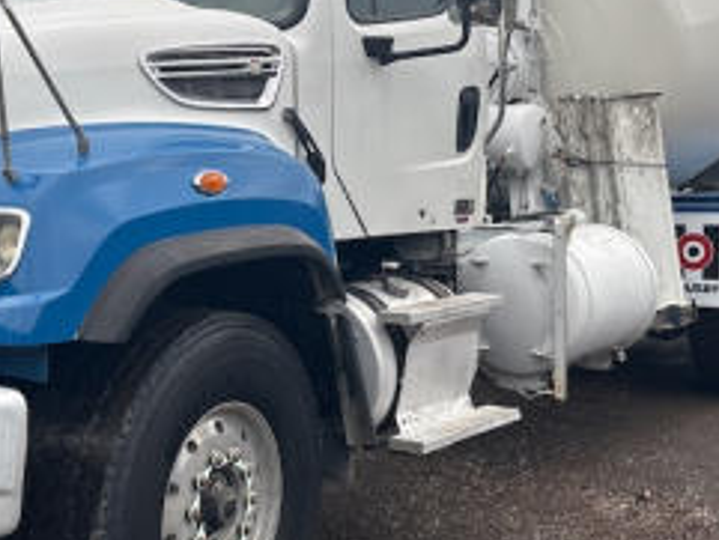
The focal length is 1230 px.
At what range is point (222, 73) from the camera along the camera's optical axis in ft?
12.3

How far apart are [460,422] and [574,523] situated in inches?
37.2

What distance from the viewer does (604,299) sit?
5.81 m

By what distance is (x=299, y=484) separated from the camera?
3660 millimetres

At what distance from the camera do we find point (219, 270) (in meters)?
3.53

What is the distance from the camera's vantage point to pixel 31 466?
3.09 m

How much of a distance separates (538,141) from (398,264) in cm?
157

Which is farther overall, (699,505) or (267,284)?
(699,505)

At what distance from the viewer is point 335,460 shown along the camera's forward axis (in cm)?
405

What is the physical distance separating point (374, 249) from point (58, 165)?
2.01m

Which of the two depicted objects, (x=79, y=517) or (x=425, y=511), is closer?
(x=79, y=517)

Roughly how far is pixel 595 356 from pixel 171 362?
3.31 m

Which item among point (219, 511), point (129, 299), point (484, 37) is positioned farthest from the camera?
point (484, 37)

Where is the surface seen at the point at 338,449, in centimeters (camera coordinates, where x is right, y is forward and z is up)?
(-7, 406, -58)

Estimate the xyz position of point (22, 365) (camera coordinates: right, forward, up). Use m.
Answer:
(-0.84, 3.03, -0.24)

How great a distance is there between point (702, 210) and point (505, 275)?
8.32ft

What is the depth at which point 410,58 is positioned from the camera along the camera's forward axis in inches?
177

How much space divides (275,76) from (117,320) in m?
1.27

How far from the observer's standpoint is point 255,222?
3447 mm

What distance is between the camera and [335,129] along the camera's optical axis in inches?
167

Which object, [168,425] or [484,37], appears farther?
[484,37]

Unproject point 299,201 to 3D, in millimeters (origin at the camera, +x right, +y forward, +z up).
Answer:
(-179, 3622, 205)

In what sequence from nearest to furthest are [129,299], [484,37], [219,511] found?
[129,299], [219,511], [484,37]
